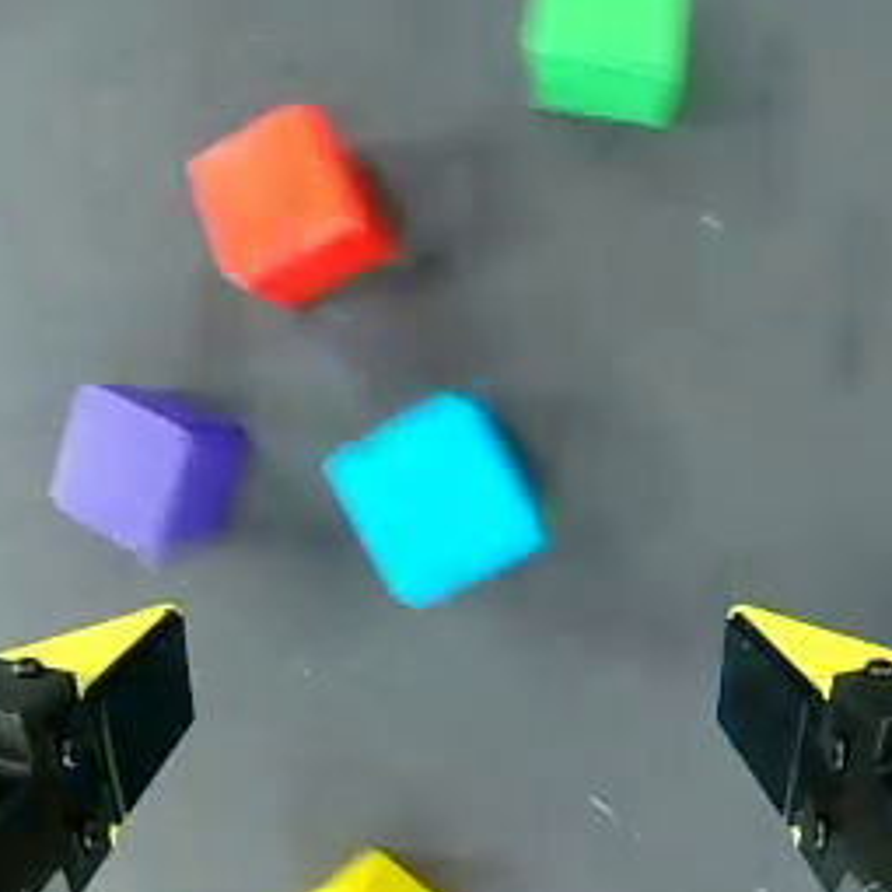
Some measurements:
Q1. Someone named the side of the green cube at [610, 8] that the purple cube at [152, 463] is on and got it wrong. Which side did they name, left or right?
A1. right

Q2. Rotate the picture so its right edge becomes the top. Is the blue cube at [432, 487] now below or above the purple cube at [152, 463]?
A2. above

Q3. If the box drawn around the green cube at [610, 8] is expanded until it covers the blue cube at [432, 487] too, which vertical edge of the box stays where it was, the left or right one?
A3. right

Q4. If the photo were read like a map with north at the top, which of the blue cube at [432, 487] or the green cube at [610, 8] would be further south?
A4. the blue cube

